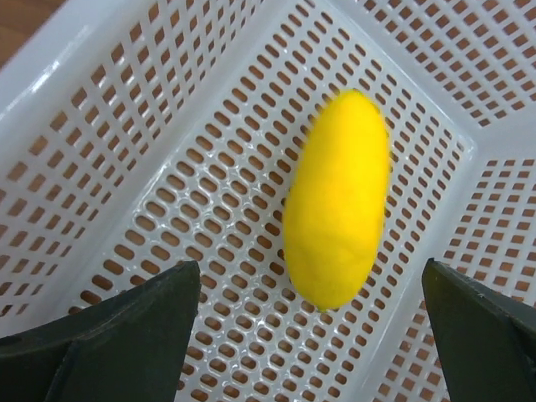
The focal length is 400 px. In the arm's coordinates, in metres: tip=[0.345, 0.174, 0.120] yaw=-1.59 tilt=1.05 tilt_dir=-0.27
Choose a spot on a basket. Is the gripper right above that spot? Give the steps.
Basket: at (487, 116)
Going straight down, the gripper lands at: (247, 270)
Offset right in the picture ≈ 0.182 m
Offset up in the picture ≈ 0.119 m
Picture right, in the arm's axes = (cos(yaw), sin(yaw)) = (cos(-1.59), sin(-1.59)) = (-0.019, -1.000)
Picture up, in the arm's axes = (-sin(yaw), cos(yaw)) = (1.000, -0.019)
Move = offset right × picture right + offset up × picture up = 0.182 × (-0.019, -1.000) + 0.119 × (1.000, -0.019) = (0.116, -0.184) m
Target = tip + move = (0.345, 0.174) + (0.116, -0.184) = (0.461, -0.010) m
Length of the move = √(0.116² + (-0.184)²) = 0.218 m
Lined up (within 0.02 m)? 0.218 ≥ 0.02, so no
